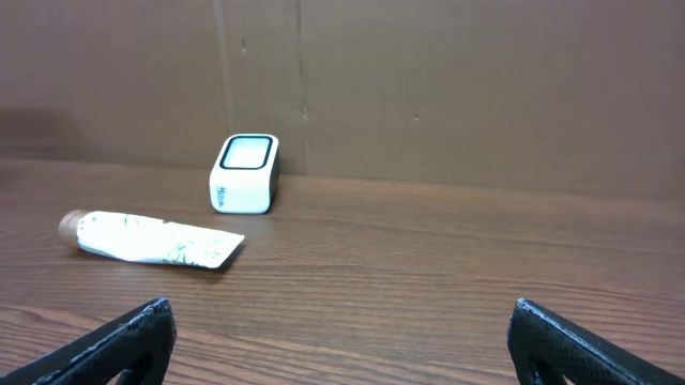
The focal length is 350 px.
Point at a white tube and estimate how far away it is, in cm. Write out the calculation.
Location: (134, 239)
Edge pixels: (59, 228), (232, 251)
Apparent size = sqrt((232 - 59)**2 + (251 - 228)**2) = 175 px
Real size ~ 21.3 cm
Depth = focal length * real size / apparent size = 350 * 21.3 / 175 = 42.6 cm
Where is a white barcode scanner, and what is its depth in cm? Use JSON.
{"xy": [243, 176], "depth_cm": 50.7}
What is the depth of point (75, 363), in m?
0.061
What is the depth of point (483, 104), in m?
0.562
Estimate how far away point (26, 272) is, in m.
0.400
